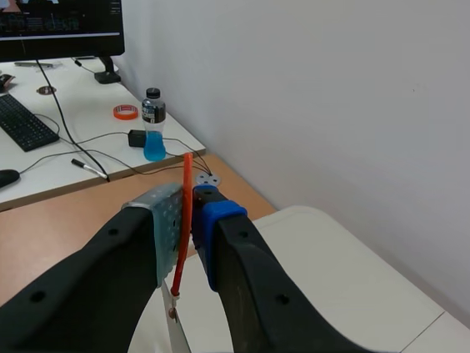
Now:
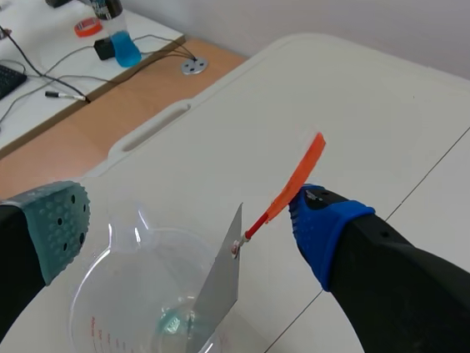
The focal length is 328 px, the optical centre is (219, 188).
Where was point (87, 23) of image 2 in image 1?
[125, 108]
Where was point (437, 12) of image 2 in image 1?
[409, 223]
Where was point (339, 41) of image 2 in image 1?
[336, 224]
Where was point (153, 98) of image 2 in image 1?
hidden
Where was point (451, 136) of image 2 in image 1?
[405, 337]
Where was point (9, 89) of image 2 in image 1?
[39, 144]
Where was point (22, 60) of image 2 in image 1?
[59, 121]
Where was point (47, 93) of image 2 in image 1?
[73, 161]
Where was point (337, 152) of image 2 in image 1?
hidden
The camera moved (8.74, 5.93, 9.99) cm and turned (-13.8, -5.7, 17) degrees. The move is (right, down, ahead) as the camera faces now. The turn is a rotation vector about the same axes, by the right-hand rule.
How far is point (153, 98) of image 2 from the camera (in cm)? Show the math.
In image 1: hidden, so can't triangulate
Estimated depth ≈ 80.5 cm
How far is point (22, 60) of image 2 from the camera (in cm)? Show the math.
In image 1: (59, 121)
Lens distortion: small
Without the rotation = (59, 121) rotated by (13.8, 5.7, -17) degrees = (65, 87)
Parallax in x = 65 - 22 = 43 px
Pixels from centre = 65 - 219 = -154 px
Depth = (focal length * move right - pixels from centre * move ahead) / parallax = (328 * 8.74 - (-154) * 9.99) / 43 = (2866.72 - (-1538.46)) / 43 = 4405.18 / 43 = 102.4 cm
